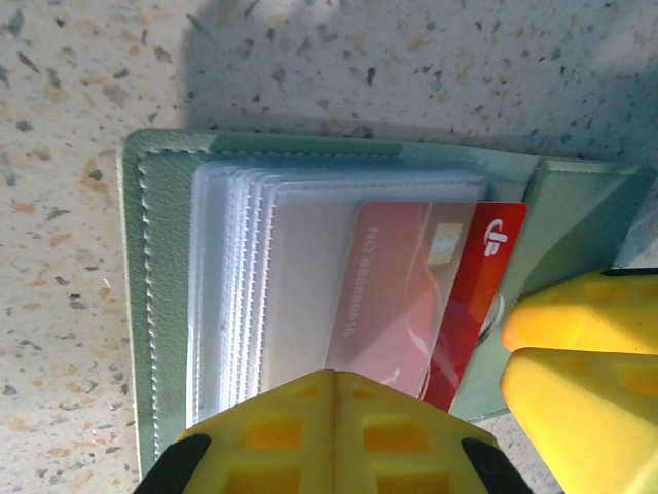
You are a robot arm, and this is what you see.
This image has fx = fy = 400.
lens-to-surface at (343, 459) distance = 58 mm.
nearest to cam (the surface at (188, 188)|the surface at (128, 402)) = The surface at (188, 188).
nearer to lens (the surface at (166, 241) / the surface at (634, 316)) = The surface at (166, 241).
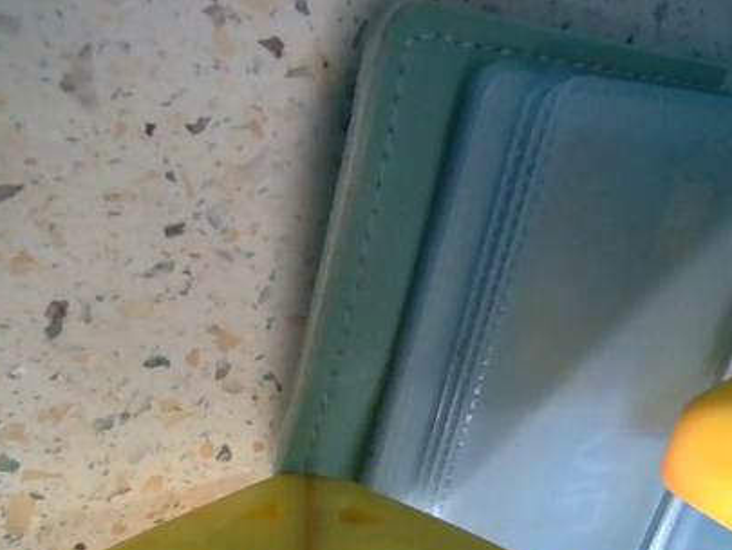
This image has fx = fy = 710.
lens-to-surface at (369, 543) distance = 74 mm.
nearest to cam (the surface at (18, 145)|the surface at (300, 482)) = The surface at (18, 145).
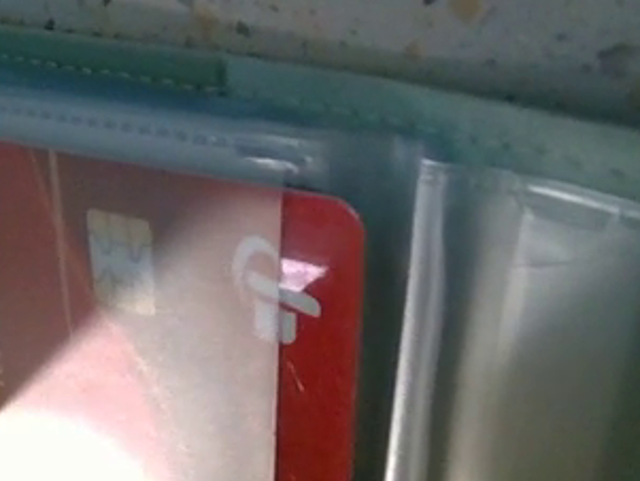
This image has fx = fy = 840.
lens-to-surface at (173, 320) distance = 86 mm.
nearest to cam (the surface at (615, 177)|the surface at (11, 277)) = The surface at (615, 177).
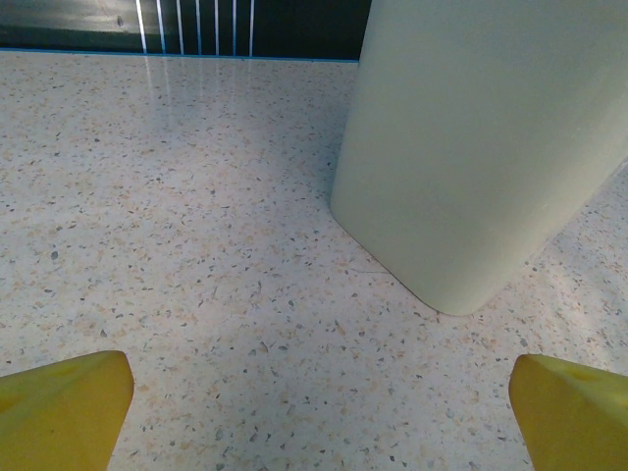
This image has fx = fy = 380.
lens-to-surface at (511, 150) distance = 144 mm.
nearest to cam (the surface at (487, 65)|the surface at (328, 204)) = The surface at (487, 65).
